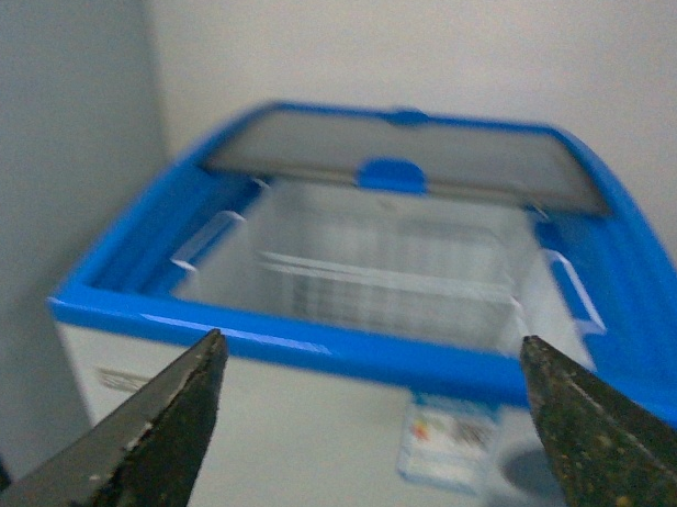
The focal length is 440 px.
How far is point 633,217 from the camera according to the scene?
448 mm

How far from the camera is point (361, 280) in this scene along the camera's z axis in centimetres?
67.5

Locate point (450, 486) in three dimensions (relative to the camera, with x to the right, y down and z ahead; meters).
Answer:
(0.092, 0.192, 0.357)

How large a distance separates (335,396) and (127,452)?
0.29m

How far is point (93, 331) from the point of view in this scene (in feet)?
1.20

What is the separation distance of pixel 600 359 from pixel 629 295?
0.239 ft

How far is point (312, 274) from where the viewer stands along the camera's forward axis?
675 mm

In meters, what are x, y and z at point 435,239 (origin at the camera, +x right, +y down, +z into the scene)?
(0.182, -0.026, 0.826)

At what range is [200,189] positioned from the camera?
1.740 ft

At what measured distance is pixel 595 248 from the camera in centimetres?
45.2

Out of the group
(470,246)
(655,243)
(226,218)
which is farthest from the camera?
(470,246)

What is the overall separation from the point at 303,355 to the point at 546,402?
0.817 ft

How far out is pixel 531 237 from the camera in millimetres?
582

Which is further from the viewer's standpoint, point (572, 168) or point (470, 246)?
point (470, 246)

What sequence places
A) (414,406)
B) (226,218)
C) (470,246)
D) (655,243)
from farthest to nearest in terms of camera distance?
(470,246) > (226,218) > (655,243) > (414,406)

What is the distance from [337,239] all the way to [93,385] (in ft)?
1.76

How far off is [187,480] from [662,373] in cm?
36.9

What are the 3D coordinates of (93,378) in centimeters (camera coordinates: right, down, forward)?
(-22.5, 11.5, 39.7)

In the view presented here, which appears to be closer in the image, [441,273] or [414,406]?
[414,406]

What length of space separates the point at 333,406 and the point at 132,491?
11.61 inches

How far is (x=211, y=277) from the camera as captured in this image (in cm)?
51.7

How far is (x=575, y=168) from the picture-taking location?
58.4 cm

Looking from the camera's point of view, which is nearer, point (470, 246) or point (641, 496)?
point (641, 496)
